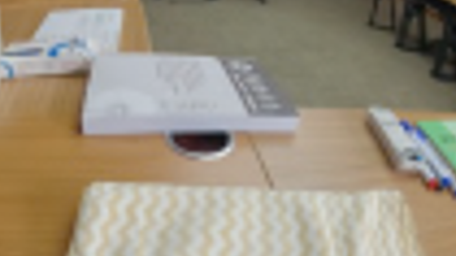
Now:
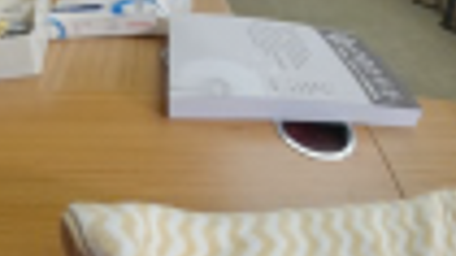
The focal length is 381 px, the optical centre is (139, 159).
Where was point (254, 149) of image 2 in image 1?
[145, 154]
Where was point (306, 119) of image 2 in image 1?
[191, 130]
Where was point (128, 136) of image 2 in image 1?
[52, 148]
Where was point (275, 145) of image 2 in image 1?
[163, 151]
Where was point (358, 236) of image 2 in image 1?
[228, 215]
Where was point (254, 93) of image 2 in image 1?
[147, 112]
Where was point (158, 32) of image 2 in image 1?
[84, 70]
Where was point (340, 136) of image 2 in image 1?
[222, 142]
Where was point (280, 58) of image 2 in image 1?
[176, 85]
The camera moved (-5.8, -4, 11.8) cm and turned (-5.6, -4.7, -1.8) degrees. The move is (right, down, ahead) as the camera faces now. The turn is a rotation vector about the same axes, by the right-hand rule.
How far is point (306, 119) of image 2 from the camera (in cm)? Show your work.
Match in image 1: (191, 130)
Lens distortion: too large to triangulate
Depth by eye ≈ 35.4 cm
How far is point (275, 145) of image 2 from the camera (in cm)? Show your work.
Match in image 1: (163, 151)
Lens distortion: too large to triangulate
Depth by eye ≈ 33.4 cm
